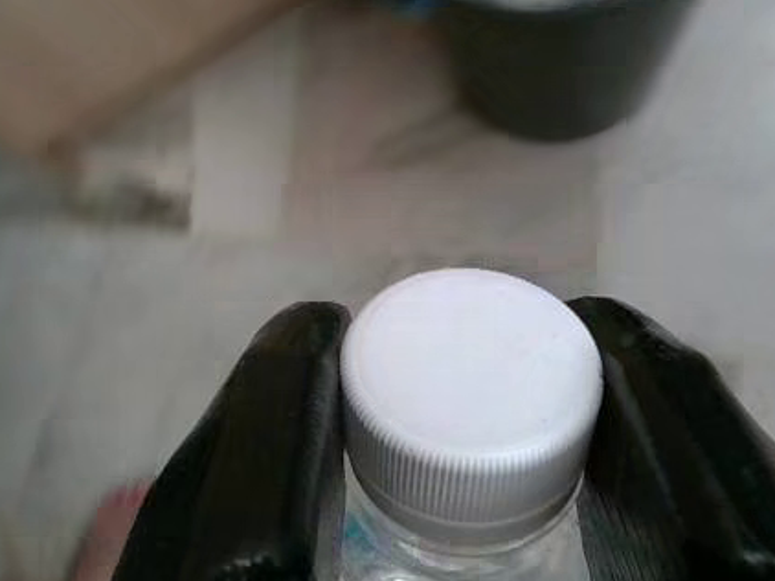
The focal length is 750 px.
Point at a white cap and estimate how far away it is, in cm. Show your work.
Location: (471, 372)
Opposite edges: (471, 269), (471, 545)
Apparent span = 545 − 269 = 276 px
Real span ≈ 3.2 cm
Distance = focal length × real span ÷ apparent span = 750 × 3.2 ÷ 276 = 8.7 cm
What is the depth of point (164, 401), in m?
0.815
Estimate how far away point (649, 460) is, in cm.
6.6
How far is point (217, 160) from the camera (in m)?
0.864
